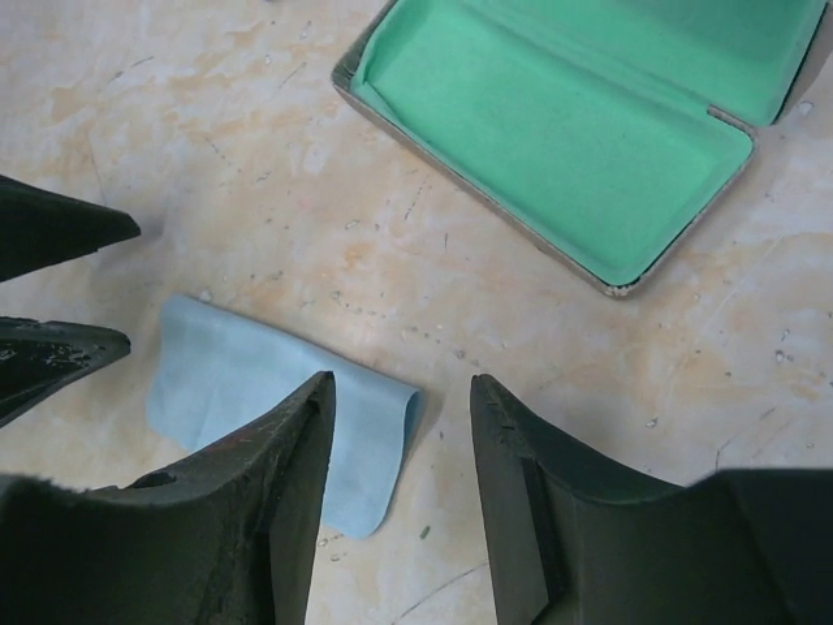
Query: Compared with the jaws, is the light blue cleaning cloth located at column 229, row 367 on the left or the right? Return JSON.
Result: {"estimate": "left"}
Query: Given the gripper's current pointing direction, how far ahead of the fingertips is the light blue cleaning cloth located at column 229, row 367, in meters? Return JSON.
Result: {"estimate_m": 0.052}
